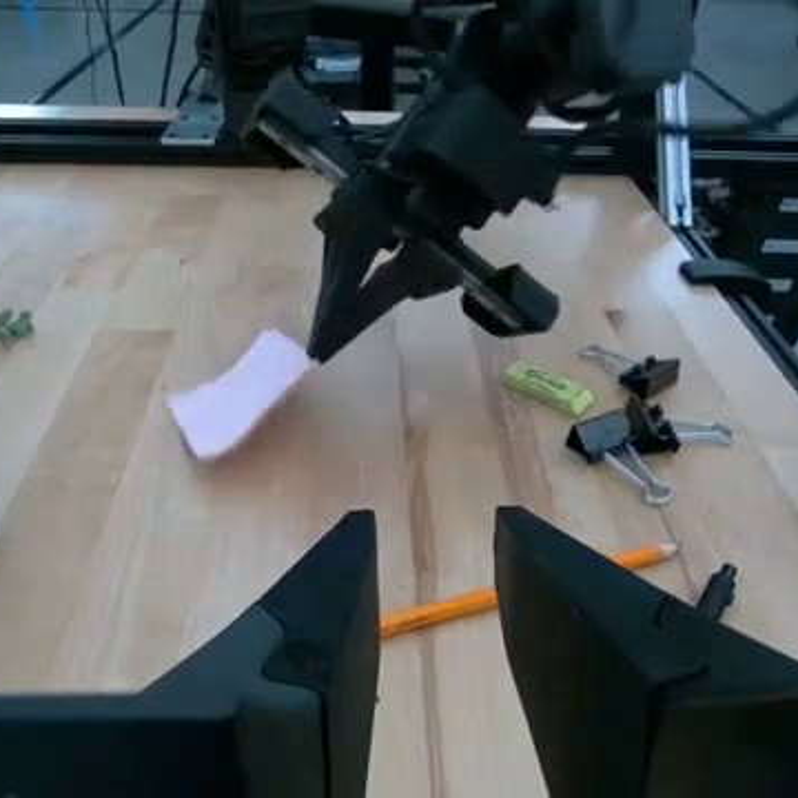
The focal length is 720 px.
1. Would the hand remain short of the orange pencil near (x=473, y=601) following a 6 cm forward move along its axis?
Yes
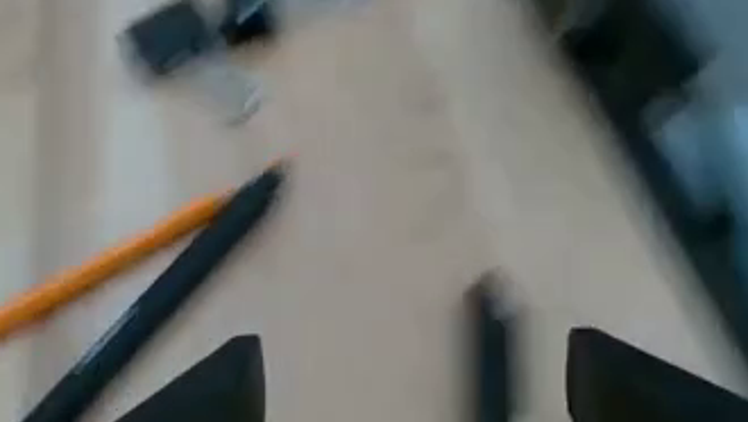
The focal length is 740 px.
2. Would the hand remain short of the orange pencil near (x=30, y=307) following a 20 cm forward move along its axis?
No
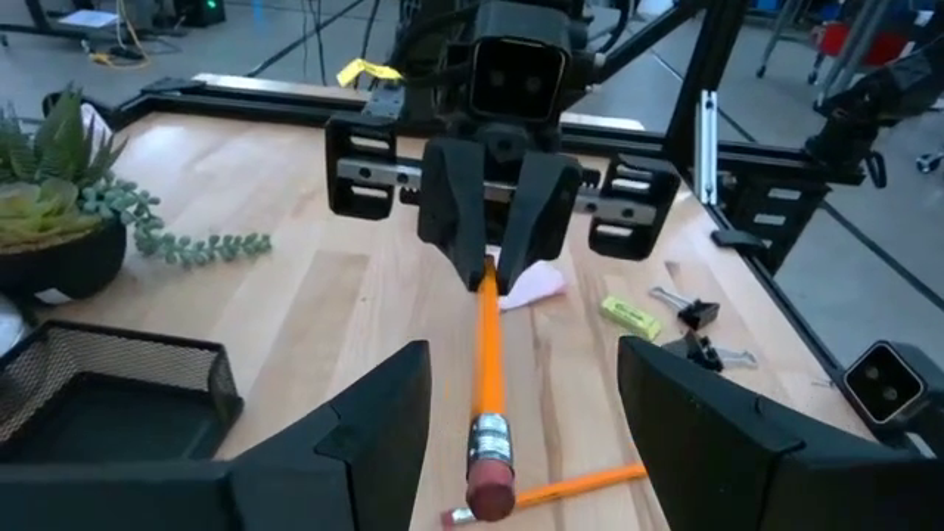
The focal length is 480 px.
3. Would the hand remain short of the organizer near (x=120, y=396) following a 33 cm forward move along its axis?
No
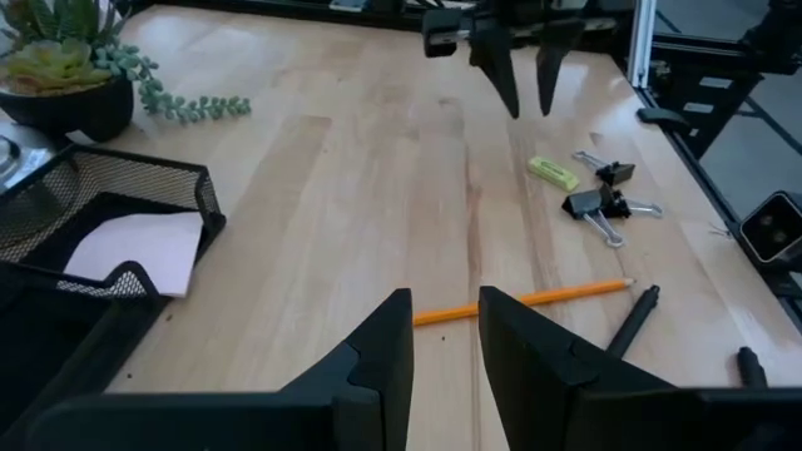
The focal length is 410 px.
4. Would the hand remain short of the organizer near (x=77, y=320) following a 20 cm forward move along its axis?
No
